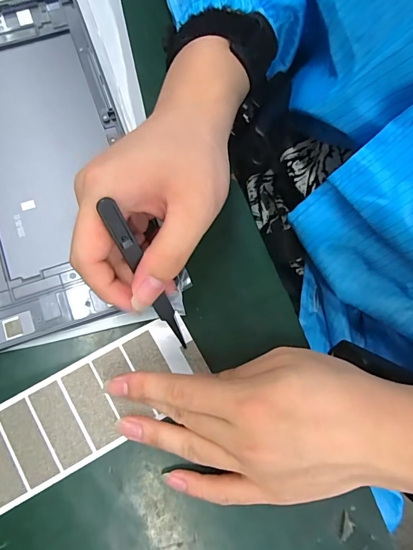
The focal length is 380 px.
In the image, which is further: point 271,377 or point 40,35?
point 40,35

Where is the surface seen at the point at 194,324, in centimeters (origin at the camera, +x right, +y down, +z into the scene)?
(-0.9, 3.2, 25.1)

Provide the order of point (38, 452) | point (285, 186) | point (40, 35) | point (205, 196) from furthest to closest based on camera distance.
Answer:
point (285, 186) > point (40, 35) > point (38, 452) > point (205, 196)

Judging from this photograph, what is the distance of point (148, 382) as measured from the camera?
0.214m

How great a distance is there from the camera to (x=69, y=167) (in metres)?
0.261

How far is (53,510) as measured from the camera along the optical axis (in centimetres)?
21.8

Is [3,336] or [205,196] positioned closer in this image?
[205,196]

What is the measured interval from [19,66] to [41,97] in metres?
0.036

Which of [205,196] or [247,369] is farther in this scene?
[247,369]

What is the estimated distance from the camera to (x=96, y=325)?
23.7 centimetres

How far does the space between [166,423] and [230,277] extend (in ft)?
0.335

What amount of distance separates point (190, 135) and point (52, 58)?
0.163 m

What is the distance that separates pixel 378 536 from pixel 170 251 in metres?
0.211

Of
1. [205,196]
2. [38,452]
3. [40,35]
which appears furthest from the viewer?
[40,35]

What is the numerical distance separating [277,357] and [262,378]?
1.9 centimetres

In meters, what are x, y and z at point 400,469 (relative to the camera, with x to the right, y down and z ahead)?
(0.096, 0.097, 0.205)

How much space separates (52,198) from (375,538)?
11.58 inches

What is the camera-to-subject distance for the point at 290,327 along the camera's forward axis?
259 mm

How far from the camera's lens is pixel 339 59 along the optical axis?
0.229 meters

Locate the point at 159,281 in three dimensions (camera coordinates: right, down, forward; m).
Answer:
(-0.025, 0.003, 0.195)

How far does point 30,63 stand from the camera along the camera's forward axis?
27.6 centimetres

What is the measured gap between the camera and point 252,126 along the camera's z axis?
0.889 feet

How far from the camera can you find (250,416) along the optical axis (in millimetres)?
199
